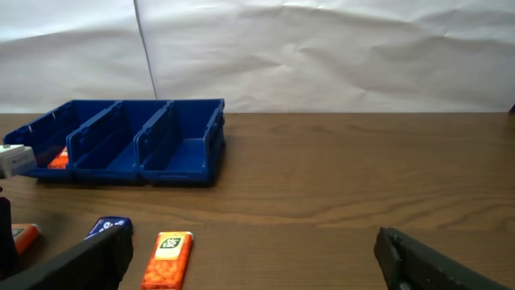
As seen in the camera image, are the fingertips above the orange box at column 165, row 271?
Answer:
yes
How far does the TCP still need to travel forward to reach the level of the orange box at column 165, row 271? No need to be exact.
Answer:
9cm
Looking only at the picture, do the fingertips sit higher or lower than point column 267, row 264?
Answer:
higher
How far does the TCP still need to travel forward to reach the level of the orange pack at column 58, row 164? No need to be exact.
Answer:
27cm
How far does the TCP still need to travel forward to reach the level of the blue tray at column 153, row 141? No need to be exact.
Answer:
27cm
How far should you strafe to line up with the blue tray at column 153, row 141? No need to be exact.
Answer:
left by 16cm
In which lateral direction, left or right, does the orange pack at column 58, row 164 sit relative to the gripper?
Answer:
left
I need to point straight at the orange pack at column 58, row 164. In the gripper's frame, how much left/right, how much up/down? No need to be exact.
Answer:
left by 32cm, down by 15cm
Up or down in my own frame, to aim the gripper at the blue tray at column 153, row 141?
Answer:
down
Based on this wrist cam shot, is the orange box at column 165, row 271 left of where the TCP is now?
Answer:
yes
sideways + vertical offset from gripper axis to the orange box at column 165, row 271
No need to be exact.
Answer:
left by 9cm, down by 15cm
